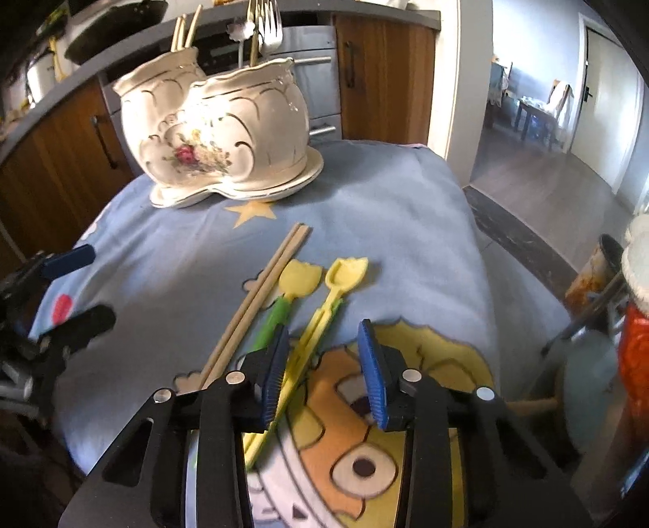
distance from camera to the holder located at (219, 134) = 143 mm
measured depth of the green spoon located at (276, 312) = 137 mm
depth at the yellow spoon located at (324, 308) = 137 mm
the desk located at (170, 260) vs the surface at (208, 364) nearer = The surface at (208, 364)
